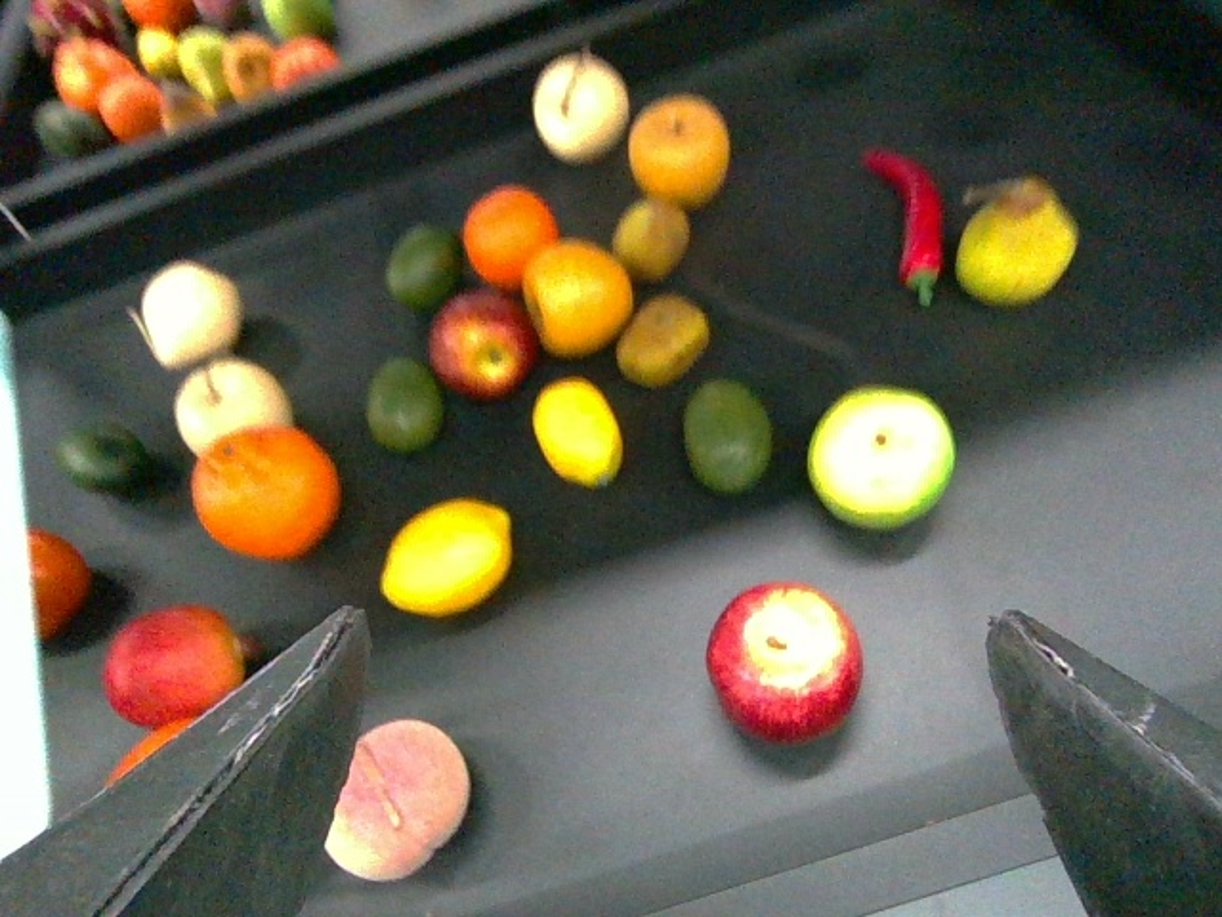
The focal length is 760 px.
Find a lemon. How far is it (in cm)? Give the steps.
Location: (577, 430)
Edge pixels: (555, 380), (600, 486)
Size in the image = sqrt((600 - 555)^2 + (486 - 380)^2) = 115 px
Physical size ≈ 8.8 cm
Depth = focal length * physical size / size in the image = 760 * 8.8 / 115 = 58.2 cm
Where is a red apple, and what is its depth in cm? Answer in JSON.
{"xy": [783, 660], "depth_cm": 40.8}
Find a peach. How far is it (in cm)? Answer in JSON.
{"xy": [396, 799], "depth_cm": 41.7}
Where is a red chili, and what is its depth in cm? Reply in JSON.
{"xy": [923, 214], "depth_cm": 61.4}
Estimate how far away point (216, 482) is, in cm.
53.8
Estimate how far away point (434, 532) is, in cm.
51.5
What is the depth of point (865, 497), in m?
0.472
